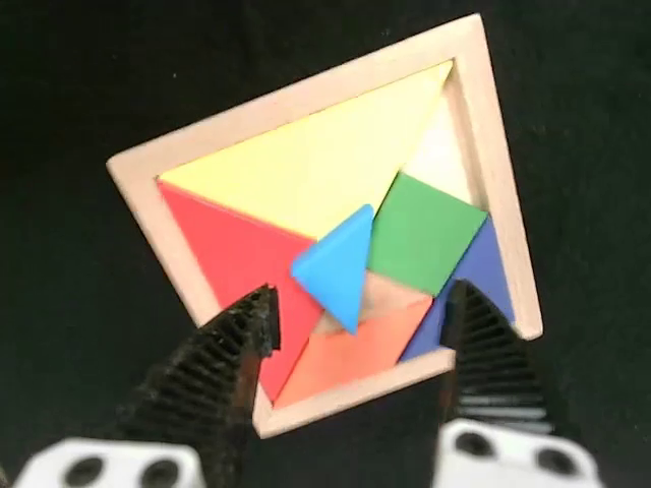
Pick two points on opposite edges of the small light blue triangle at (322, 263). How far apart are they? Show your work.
True size: about 2.5 cm
Edge pixels: (295, 259), (365, 270)
Size in the image = sqrt((365 - 295)^2 + (270 - 259)^2) = 71 px
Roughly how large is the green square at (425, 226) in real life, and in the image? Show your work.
True size: about 3.7 cm
Edge pixels: (399, 283), (442, 192)
Size in the image = sqrt((442 - 399)^2 + (283 - 192)^2) = 101 px
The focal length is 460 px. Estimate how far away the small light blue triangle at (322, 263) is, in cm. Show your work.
Distance = focal length * true size / size in the image = 460 * 2.5 / 71 = 16.2 cm
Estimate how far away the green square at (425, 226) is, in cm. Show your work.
Distance = focal length * true size / size in the image = 460 * 3.7 / 101 = 16.9 cm
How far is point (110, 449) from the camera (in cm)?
7.5
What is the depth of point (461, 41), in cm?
14.5
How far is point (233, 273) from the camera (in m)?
0.164
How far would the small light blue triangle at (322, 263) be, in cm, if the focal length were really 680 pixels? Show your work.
Distance = focal length * true size / size in the image = 680 * 2.5 / 71 = 23.9 cm
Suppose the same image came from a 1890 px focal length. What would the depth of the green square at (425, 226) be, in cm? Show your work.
Distance = focal length * true size / size in the image = 1890 * 3.7 / 101 = 69.2 cm
